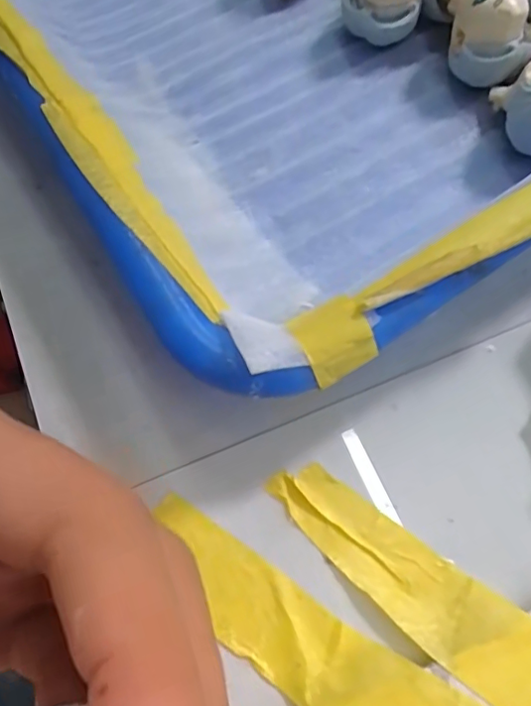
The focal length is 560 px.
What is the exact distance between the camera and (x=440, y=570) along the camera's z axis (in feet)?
0.429

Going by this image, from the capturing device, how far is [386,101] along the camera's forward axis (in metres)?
0.177

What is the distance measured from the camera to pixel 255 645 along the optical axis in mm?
125

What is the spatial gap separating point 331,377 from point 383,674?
0.212 feet

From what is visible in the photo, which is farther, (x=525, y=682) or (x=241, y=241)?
(x=241, y=241)

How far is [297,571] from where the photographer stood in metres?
0.131

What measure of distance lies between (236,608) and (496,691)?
57mm

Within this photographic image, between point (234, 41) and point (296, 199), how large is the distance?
2.53 inches

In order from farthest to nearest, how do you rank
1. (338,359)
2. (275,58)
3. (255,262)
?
1. (275,58)
2. (255,262)
3. (338,359)

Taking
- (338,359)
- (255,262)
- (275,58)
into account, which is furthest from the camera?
(275,58)

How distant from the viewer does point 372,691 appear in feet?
0.390

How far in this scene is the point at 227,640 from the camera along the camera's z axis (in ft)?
0.412

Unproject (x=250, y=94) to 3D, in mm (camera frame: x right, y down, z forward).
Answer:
(-5, -82, 176)

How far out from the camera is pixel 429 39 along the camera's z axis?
0.603ft

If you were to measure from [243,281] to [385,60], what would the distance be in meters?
0.094

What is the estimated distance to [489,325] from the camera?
153 mm

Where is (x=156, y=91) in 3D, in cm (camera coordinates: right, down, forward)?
(-3.5, -8.3, 17.4)

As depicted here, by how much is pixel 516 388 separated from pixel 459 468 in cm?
2.7

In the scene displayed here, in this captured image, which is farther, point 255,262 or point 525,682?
point 255,262

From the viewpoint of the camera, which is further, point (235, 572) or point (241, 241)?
point (241, 241)

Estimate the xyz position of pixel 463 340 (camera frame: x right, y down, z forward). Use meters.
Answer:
(0.053, -0.003, 0.151)

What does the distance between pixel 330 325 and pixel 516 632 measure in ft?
0.255

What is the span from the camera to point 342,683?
121mm
